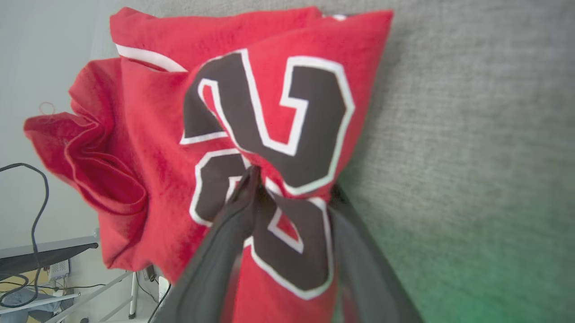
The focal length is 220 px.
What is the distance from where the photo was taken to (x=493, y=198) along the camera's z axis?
0.053m

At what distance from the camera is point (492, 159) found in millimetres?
52

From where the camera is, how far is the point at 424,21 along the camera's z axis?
5.8 centimetres

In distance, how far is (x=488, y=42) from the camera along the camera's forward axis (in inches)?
1.97

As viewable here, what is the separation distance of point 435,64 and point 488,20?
14 millimetres

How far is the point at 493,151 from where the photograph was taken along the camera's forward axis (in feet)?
0.170

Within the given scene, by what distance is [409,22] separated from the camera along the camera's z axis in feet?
0.199

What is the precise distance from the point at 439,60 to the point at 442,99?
0.41 inches

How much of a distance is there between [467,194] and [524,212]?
12 millimetres

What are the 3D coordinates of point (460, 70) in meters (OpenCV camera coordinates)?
(0.044, -0.023, 0.054)

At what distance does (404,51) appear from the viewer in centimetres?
6.3

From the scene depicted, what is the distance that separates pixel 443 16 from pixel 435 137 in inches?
1.25

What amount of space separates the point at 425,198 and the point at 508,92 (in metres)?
0.033

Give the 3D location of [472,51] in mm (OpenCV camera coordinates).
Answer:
(46, -27, 52)

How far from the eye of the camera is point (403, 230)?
0.226ft

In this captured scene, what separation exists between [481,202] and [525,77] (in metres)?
0.031

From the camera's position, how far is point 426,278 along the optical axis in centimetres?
6.6

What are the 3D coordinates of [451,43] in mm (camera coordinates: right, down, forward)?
(42, -30, 55)
